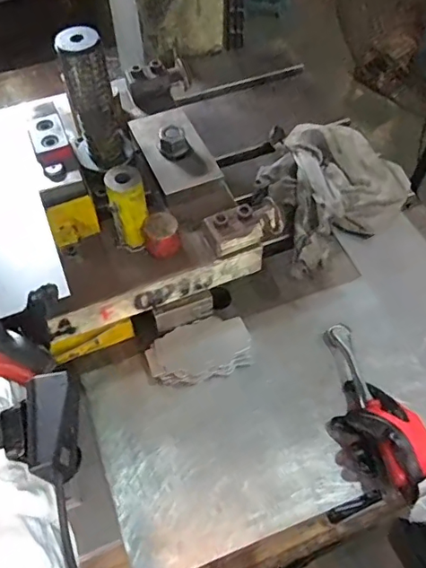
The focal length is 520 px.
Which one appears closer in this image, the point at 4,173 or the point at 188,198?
the point at 4,173

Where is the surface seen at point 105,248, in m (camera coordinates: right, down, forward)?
(-0.131, -0.044, 0.624)

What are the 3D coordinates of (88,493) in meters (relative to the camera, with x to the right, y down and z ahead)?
(-0.144, 0.240, 0.595)

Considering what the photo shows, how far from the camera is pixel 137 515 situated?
577mm

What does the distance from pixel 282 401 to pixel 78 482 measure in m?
0.26

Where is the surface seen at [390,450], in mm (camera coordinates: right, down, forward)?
(184, 172, 537)

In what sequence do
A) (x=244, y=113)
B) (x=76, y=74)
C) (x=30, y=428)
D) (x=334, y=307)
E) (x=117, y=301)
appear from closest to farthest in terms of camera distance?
(x=30, y=428) → (x=76, y=74) → (x=117, y=301) → (x=334, y=307) → (x=244, y=113)

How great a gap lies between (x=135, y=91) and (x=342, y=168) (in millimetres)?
343

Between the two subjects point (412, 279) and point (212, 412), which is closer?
point (212, 412)

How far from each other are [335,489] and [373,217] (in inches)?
15.79

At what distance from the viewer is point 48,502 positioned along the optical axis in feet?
1.08

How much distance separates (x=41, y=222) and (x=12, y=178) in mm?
76

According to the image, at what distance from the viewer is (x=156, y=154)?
2.219 ft

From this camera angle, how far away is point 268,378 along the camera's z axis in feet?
2.22

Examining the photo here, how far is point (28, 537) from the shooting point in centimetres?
31.3

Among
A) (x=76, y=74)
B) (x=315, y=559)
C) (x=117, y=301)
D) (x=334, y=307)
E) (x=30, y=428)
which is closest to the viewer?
(x=30, y=428)

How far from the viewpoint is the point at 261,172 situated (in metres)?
0.84

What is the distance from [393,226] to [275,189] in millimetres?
190

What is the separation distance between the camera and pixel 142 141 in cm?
69.7

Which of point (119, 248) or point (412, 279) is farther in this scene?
point (412, 279)

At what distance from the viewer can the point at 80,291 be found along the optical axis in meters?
0.58

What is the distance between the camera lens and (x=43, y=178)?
1.862ft

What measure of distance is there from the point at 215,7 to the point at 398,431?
0.87 m
